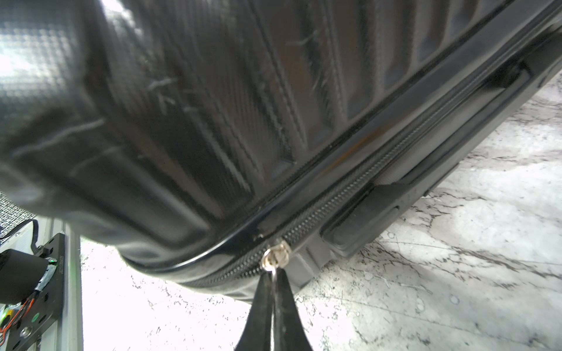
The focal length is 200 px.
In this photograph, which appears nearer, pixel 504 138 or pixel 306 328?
pixel 306 328

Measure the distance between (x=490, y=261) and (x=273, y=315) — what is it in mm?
177

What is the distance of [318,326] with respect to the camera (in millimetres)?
162

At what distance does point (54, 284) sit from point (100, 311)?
0.438 ft

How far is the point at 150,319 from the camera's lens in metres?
0.225

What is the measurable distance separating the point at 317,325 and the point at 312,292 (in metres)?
0.023

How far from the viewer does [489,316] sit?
130 mm

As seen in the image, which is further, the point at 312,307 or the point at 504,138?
the point at 504,138

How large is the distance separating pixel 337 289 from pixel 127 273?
292mm

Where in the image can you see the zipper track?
(334, 197)

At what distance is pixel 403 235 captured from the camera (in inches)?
7.00

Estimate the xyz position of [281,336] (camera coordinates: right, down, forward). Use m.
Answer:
(0.002, 0.048, 0.060)

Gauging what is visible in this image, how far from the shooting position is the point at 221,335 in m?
0.186

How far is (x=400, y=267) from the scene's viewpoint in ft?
0.539

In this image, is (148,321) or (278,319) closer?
(278,319)

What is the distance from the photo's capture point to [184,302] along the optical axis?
0.223m

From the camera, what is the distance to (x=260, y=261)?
0.094 metres

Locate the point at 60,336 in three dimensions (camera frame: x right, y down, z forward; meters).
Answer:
(-0.280, 0.204, 0.258)
